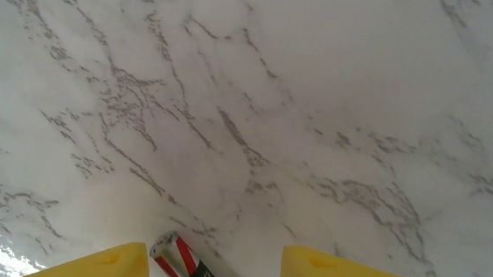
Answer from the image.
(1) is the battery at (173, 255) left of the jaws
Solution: Yes
